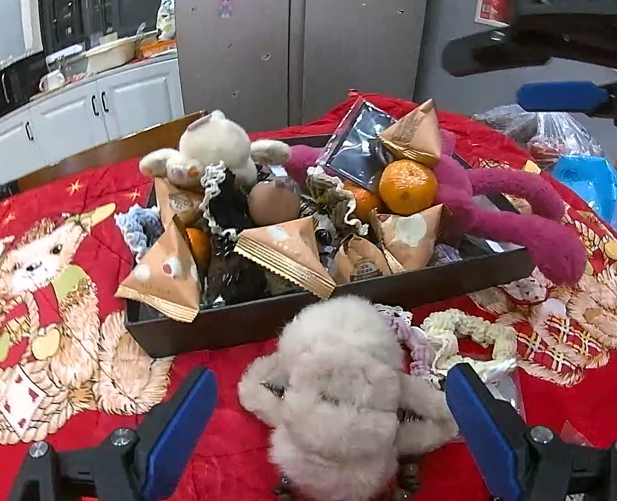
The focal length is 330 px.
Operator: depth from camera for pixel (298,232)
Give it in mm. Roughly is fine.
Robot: Approx. 186 millimetres
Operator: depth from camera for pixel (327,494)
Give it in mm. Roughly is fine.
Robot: Approx. 108 millimetres
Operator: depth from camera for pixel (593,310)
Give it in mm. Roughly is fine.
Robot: Approx. 204 millimetres
